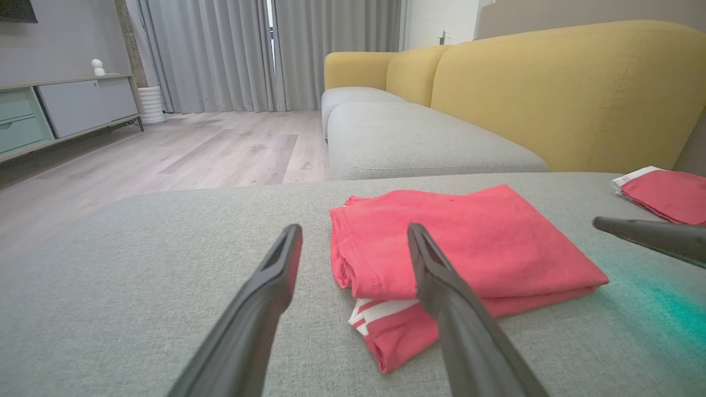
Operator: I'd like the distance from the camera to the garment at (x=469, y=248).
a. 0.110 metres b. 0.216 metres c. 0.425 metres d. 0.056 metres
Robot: b. 0.216 metres
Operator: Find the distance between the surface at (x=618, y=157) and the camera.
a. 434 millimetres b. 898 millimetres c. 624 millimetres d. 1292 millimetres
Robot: c. 624 millimetres
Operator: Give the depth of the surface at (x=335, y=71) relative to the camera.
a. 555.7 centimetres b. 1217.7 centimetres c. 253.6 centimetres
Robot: c. 253.6 centimetres
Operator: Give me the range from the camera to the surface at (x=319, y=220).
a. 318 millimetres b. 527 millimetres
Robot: a. 318 millimetres
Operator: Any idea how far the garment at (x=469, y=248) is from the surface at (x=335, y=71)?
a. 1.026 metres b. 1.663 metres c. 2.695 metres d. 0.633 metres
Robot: c. 2.695 metres
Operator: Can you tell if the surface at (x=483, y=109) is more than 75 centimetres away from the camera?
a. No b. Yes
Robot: b. Yes
